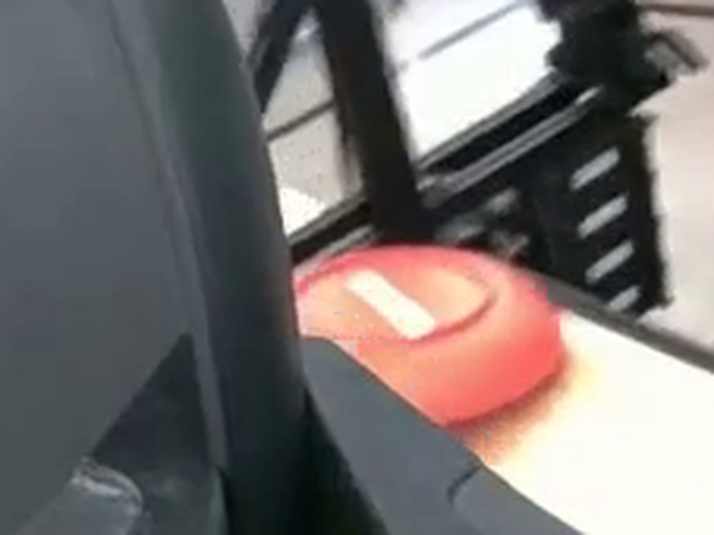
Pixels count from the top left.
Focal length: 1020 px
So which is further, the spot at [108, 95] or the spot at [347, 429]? the spot at [108, 95]
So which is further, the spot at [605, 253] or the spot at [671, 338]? the spot at [605, 253]
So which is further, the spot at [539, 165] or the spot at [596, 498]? the spot at [539, 165]
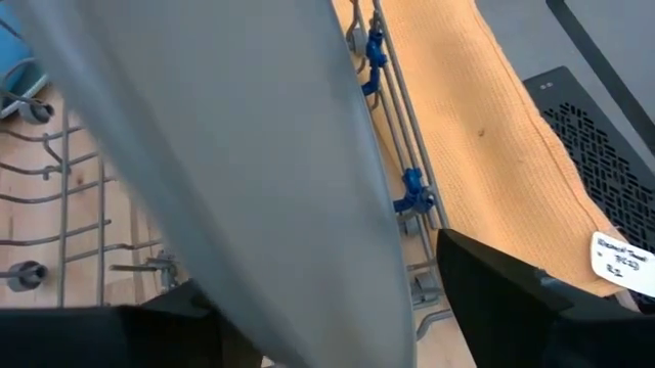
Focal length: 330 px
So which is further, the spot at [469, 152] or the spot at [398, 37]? the spot at [398, 37]
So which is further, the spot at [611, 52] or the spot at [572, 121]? the spot at [611, 52]
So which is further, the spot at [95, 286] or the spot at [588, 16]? the spot at [588, 16]
